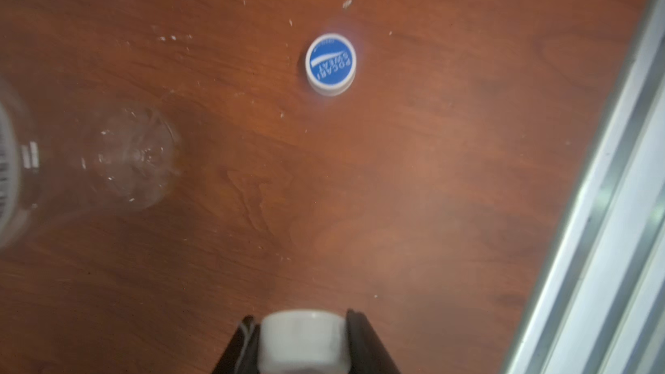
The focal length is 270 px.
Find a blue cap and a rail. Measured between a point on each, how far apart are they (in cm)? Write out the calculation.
Blue cap: pixel (330, 62), depth: about 16.6 cm
Rail: pixel (618, 213), depth: about 16.4 cm
Offset in the image plane: about 19.3 cm
Depth offset = 16.6 - 16.4 = 0.2 cm
Straight-line distance = sqrt(offset in the image plane^2 + depth offset^2) = sqrt(19.3^2 + 0.2^2) = 19.3 cm
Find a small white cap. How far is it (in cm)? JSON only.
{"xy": [303, 343], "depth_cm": 7.9}
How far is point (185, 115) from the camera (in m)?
0.189
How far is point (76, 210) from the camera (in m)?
0.203
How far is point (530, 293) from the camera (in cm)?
17.2
